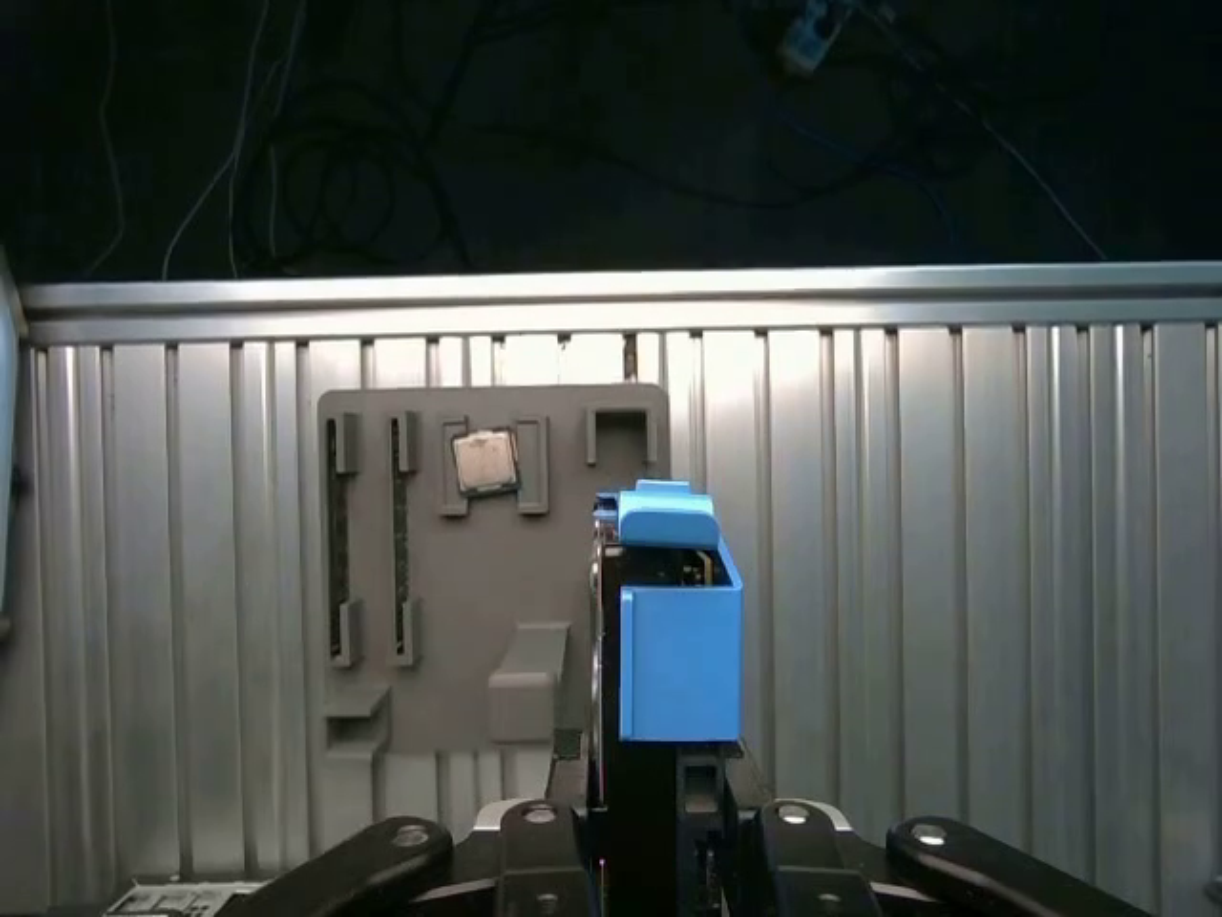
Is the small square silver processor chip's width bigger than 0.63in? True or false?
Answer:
True
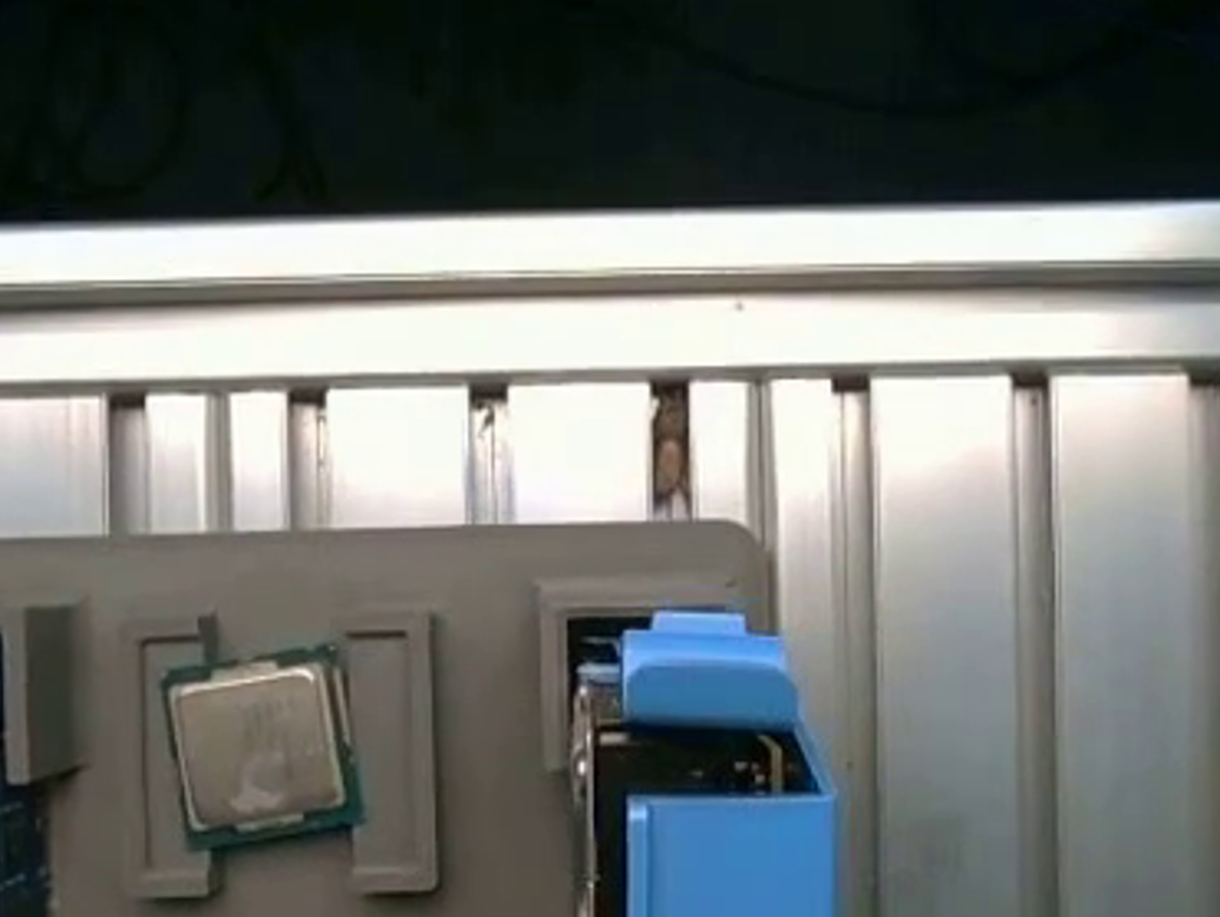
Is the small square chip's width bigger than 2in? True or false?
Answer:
False
